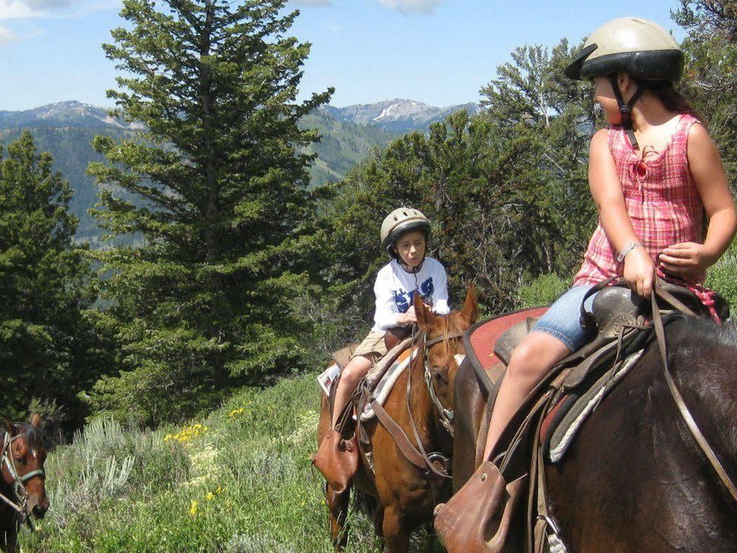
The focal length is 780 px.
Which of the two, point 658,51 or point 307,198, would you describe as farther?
point 307,198

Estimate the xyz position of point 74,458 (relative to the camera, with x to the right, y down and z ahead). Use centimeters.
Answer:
(-476, 293, 1214)

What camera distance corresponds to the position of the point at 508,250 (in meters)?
23.4

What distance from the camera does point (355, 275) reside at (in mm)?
29625

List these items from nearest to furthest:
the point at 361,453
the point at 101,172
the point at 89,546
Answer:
the point at 361,453
the point at 89,546
the point at 101,172

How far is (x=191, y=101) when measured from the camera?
25.4 m

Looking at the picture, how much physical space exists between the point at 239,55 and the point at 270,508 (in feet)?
69.3

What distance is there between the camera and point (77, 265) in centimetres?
3753

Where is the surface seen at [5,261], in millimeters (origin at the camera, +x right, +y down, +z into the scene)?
(-15082, -608, 31475)

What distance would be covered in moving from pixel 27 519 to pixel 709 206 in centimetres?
649

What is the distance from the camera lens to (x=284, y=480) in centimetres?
848

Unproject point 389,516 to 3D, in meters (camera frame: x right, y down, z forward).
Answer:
(0.14, 1.67, 5.35)

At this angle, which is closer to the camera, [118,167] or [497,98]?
[118,167]

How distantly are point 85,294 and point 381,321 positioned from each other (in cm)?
3350

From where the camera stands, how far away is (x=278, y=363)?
84.5 ft

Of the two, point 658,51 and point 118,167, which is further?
point 118,167

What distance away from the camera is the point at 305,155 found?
26052 millimetres

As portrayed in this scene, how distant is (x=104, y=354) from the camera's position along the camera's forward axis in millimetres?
38284

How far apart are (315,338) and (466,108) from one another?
9.74 meters

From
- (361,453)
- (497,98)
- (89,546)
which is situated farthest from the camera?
(497,98)

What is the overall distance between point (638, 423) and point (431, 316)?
2.39m

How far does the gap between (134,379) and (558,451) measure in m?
22.9

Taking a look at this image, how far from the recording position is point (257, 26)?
26.0 m
